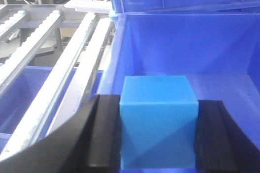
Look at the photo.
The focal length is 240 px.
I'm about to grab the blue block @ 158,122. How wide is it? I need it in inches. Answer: 1.3in
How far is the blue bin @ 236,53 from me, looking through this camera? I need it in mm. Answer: 619mm
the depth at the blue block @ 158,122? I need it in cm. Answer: 10.8cm
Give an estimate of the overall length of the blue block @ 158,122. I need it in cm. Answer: 4.6cm
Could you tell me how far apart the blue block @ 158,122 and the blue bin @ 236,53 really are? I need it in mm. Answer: 556mm
